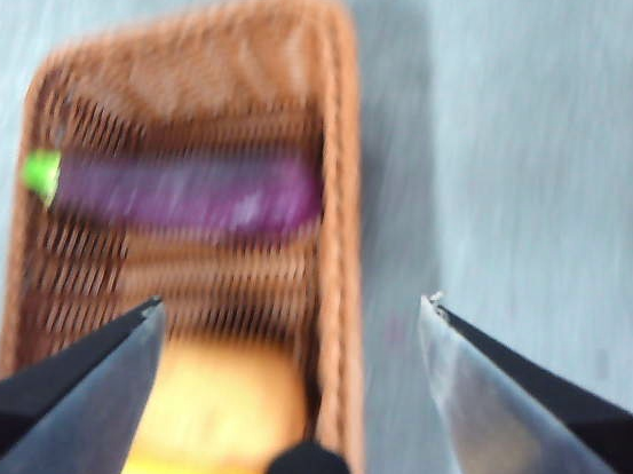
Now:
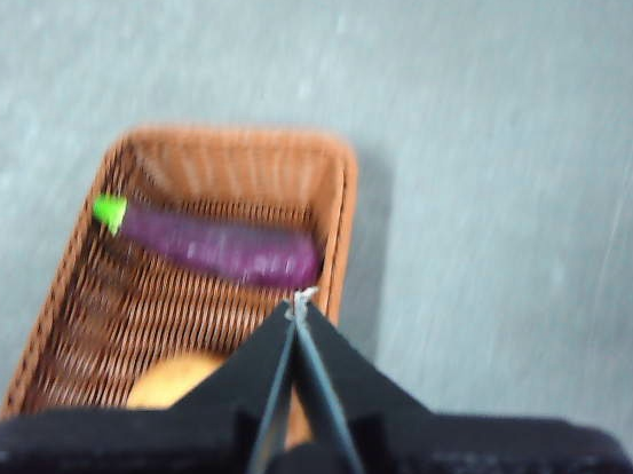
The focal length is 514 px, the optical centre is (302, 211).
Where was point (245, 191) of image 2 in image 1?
[223, 97]
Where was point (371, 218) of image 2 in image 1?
[403, 92]
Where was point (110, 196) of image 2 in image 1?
[42, 152]
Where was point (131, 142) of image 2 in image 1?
[51, 71]
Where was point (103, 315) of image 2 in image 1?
[84, 300]
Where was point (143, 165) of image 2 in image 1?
[81, 95]
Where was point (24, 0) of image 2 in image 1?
out of view
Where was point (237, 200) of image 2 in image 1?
[215, 113]
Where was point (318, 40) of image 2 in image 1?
out of view
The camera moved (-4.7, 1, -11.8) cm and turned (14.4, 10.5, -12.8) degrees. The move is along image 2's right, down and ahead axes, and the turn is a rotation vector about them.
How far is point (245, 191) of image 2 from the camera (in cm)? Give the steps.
In image 1: (223, 97)
Lens distortion: small
Without the rotation = (223, 97) rotated by (-14.4, -10.5, 12.8) degrees = (140, 200)
Disparity in x = 140 - 245 = -105 px
Pixels from centre = 140 - 302 = -162 px
Depth = (focal length · move right - pixels from centre · move ahead) / disparity = (514 · (-4.7) - (-162) · (-11.8)) / (-105) = (-2415.8 - 1911.6) / (-105) = -4327.4 / (-105) = 41.2 cm
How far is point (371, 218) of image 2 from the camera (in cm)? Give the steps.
In image 1: (403, 92)
Lens distortion: small
Without the rotation = (403, 92) rotated by (-14.4, -10.5, 12.8) degrees = (315, 237)
Disparity in x = 315 - 371 = -56 px
Pixels from centre = 315 - 302 = 13 px
Depth = (focal length · move right - pixels from centre · move ahead) / disparity = (514 · (-4.7) - 13 · (-11.8)) / (-56) = (-2415.8 - (-153.4)) / (-56) = -2262.4 / (-56) = 40.4 cm
